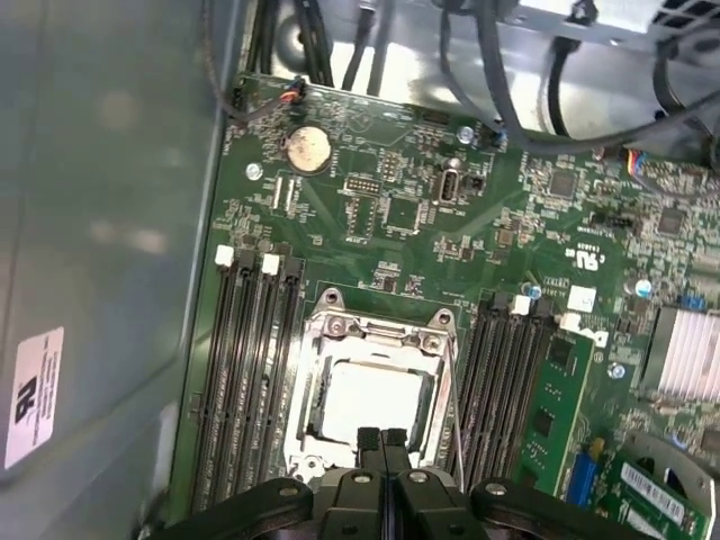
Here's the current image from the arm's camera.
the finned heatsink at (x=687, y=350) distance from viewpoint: 21.4 cm
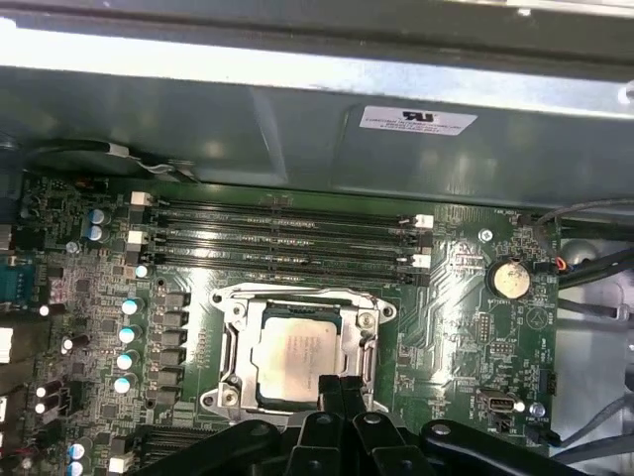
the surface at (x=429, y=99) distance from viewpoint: 7.1 cm
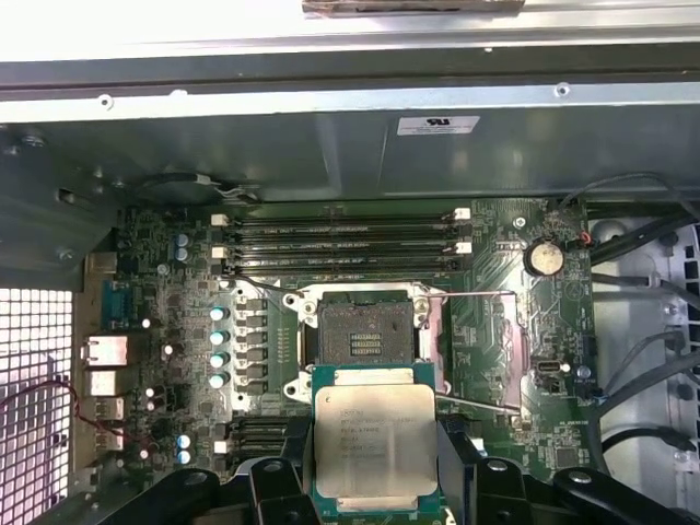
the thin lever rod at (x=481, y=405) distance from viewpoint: 26.6 cm
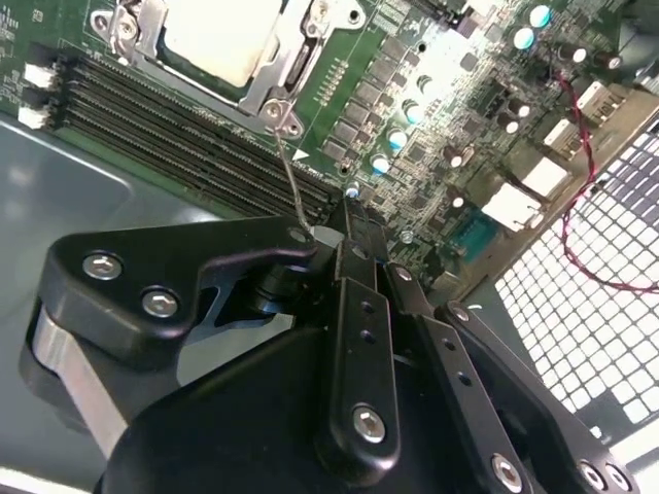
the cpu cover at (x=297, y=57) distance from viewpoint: 17.6 cm
